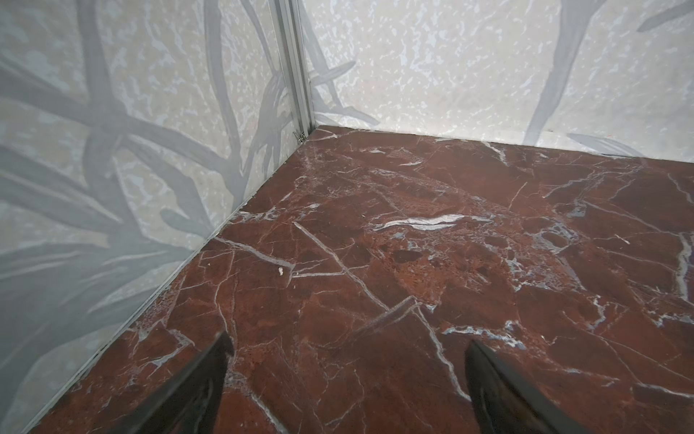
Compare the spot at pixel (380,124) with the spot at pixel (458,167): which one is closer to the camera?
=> the spot at pixel (458,167)
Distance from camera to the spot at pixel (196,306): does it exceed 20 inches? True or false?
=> false
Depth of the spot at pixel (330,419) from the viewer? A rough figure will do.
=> 6 inches
